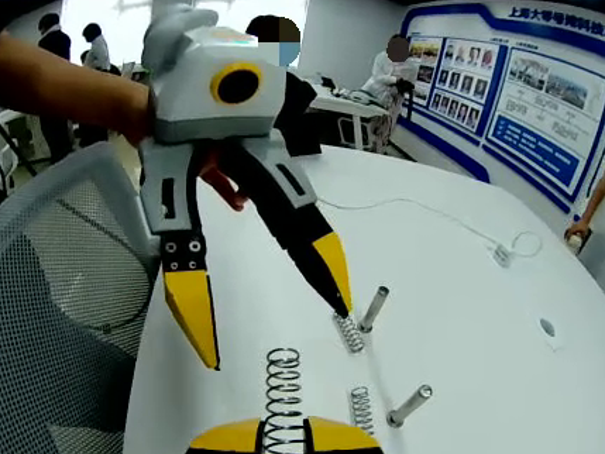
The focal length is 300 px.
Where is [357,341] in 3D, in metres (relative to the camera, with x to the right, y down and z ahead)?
(0.056, 0.113, 0.278)

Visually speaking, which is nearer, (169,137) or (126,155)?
(169,137)

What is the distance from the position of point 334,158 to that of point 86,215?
24.62 inches

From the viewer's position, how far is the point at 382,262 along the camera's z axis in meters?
0.415

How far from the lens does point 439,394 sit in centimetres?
24.3

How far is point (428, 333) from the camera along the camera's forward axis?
0.312 m

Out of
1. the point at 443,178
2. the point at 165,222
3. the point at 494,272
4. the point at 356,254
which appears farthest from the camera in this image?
the point at 443,178

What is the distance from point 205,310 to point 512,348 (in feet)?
1.323

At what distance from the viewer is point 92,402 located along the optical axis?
0.708 feet

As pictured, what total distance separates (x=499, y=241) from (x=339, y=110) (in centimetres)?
179.2

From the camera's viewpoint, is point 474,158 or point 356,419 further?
point 474,158

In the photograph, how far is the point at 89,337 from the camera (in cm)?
24.7

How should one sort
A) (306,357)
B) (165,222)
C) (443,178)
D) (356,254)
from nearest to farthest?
(165,222) < (306,357) < (356,254) < (443,178)

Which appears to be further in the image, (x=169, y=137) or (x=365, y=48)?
(x=365, y=48)

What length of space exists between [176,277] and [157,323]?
0.170 metres

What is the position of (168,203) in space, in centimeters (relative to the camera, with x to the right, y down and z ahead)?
(-6.9, -1.4, 14.3)

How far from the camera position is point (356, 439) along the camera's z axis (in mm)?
74

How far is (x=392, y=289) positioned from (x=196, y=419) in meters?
0.279

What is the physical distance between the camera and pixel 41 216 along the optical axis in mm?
200

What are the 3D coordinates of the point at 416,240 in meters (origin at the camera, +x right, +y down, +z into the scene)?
(0.198, 0.018, 0.490)

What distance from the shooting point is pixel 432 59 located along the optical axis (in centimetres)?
325.0

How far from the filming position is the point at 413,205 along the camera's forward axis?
62.0 cm

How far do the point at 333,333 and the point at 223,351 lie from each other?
0.113 m
